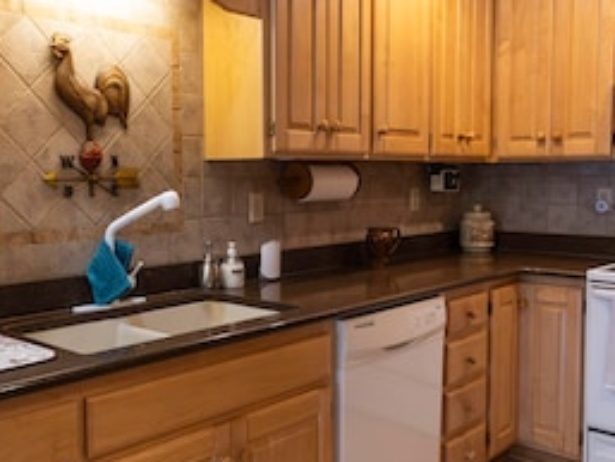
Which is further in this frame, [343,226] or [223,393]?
[343,226]

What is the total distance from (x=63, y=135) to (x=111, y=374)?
860mm

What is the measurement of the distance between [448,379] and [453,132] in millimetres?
1129

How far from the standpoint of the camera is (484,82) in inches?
132

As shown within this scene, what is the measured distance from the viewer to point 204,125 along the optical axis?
2467 mm

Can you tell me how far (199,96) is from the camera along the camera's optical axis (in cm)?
243

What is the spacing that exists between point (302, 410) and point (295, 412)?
3 centimetres

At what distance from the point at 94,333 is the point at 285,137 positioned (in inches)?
35.1

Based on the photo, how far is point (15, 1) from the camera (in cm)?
191

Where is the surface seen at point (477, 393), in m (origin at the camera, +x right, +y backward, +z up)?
(0.69, -2.85, -0.66)

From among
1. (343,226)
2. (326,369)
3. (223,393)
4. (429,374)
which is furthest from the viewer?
(343,226)

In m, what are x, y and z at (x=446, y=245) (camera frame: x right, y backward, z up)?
(0.73, -3.68, -0.07)

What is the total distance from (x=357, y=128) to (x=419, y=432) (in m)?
1.14

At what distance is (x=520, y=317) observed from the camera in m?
3.10

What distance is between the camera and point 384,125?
108 inches

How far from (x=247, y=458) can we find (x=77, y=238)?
0.83 metres

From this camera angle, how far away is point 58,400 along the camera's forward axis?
55.8 inches

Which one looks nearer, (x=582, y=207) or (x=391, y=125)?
(x=391, y=125)

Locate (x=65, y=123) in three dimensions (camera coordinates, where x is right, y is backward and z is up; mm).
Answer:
(-731, -2046, 325)

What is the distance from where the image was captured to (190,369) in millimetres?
1684

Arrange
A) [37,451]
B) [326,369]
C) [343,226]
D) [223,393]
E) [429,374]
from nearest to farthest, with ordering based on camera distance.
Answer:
[37,451] < [223,393] < [326,369] < [429,374] < [343,226]

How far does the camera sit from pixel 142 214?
83.5 inches

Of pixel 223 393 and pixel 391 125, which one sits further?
pixel 391 125
